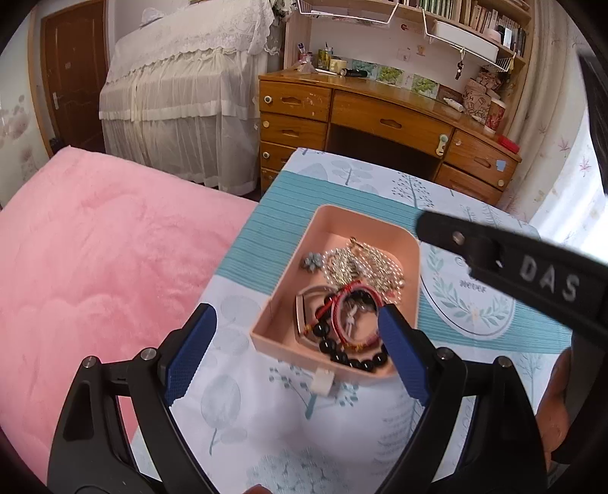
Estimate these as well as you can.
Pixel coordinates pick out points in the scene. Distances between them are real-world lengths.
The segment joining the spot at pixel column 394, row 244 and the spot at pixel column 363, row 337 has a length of 0.123 metres.
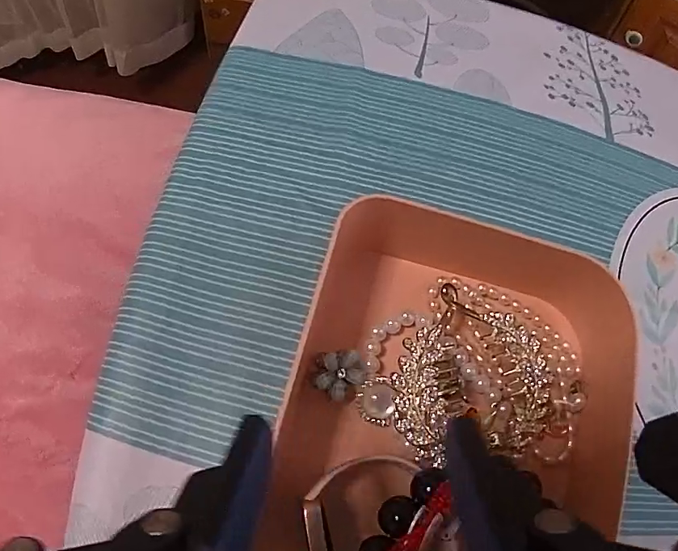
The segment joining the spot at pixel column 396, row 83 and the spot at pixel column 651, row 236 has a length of 0.175 metres.
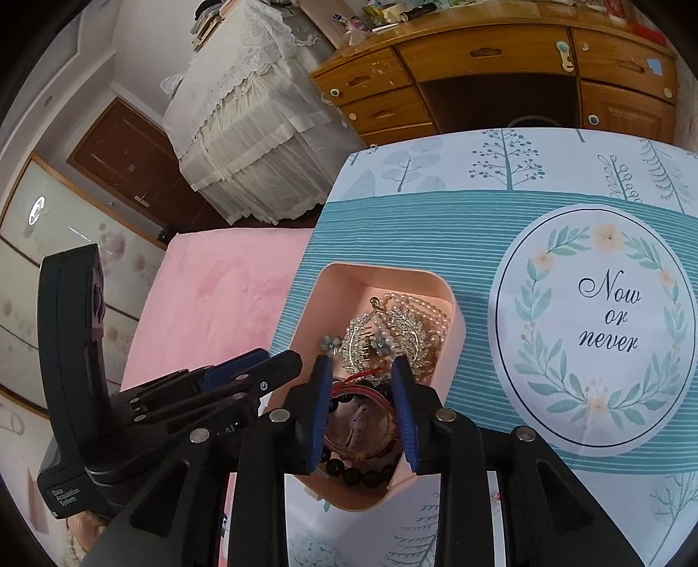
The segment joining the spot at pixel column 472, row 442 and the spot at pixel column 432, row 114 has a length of 0.969 metres.
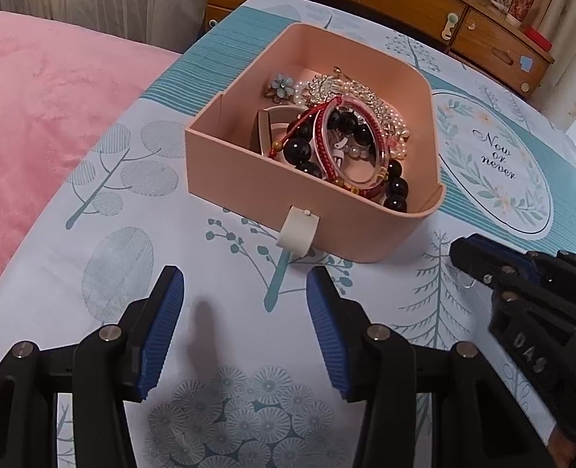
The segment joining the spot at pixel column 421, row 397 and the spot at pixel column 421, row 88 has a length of 0.227 metres.
